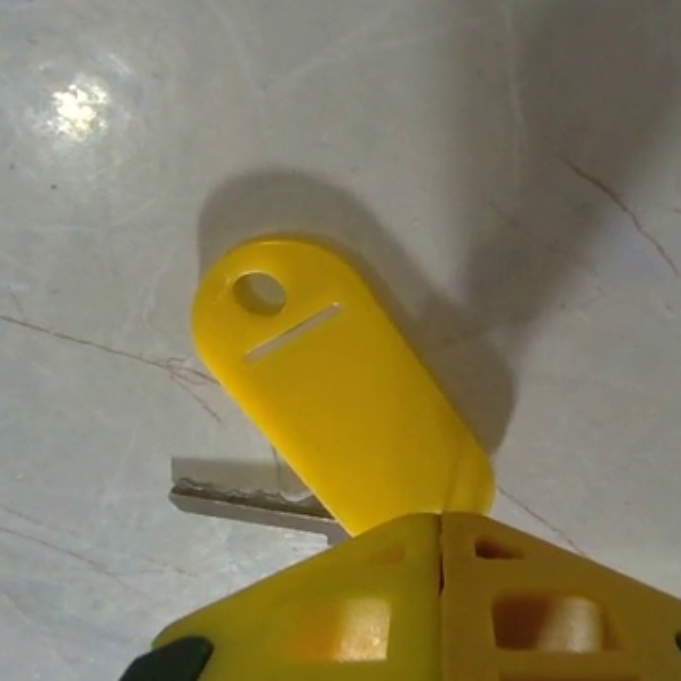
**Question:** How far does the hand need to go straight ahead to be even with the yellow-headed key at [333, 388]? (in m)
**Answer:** About 0.006 metres.

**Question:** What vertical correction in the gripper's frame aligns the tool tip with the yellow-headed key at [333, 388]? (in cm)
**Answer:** Up 2.1 centimetres.

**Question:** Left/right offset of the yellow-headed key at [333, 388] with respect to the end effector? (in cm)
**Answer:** Left 1.3 centimetres.

